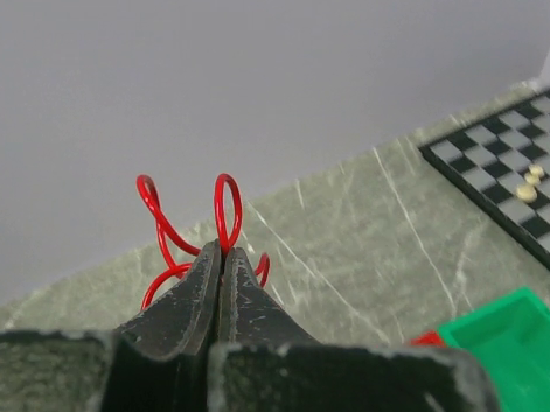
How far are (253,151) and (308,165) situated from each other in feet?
0.385

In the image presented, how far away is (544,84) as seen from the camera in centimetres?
87.4

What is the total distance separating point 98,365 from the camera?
0.034 meters

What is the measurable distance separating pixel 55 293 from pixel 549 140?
0.809 m

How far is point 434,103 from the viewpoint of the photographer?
80.4cm

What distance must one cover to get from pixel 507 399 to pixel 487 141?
408 mm

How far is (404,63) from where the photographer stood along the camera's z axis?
0.705 m

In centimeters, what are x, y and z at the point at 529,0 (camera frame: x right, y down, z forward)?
(39.9, -32.3, 73.3)

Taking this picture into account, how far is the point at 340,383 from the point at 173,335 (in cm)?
5.0

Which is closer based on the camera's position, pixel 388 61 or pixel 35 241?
pixel 35 241

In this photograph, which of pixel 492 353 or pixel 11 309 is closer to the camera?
pixel 492 353

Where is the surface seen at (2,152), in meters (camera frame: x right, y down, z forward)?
(-0.318, -0.063, 0.511)

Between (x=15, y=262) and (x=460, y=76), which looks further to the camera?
(x=460, y=76)

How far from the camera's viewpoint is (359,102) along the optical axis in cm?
71.8

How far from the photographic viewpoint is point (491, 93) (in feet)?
2.817

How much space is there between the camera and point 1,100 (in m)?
0.472

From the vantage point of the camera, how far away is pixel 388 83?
71.9 centimetres

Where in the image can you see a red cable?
(224,203)
